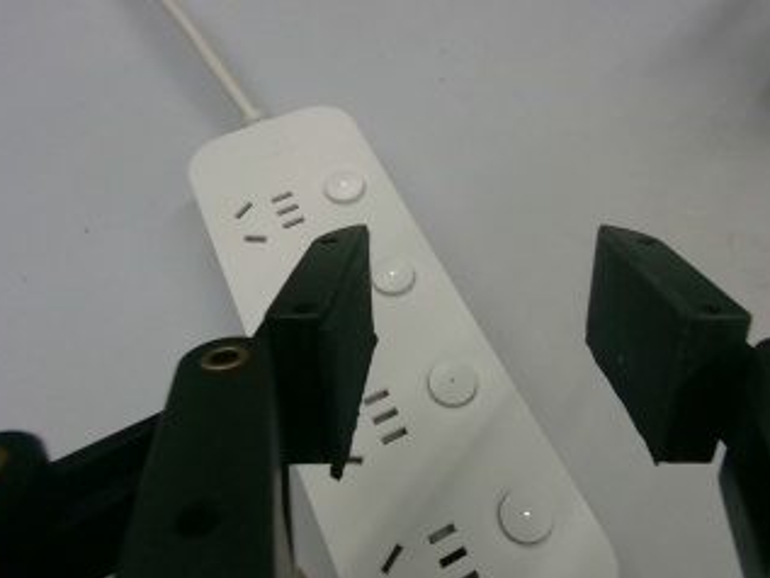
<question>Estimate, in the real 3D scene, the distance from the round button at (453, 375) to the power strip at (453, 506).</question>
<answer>Roughly 3.7 centimeters.</answer>
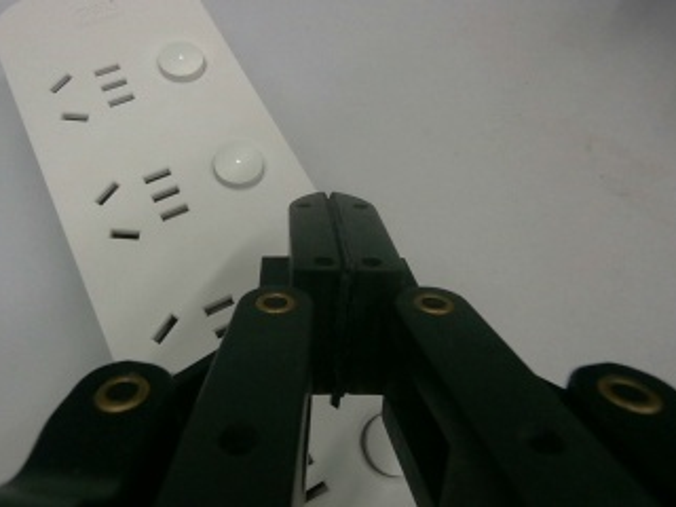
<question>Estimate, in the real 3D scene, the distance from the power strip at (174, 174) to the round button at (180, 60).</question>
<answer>Roughly 4.1 centimeters.</answer>
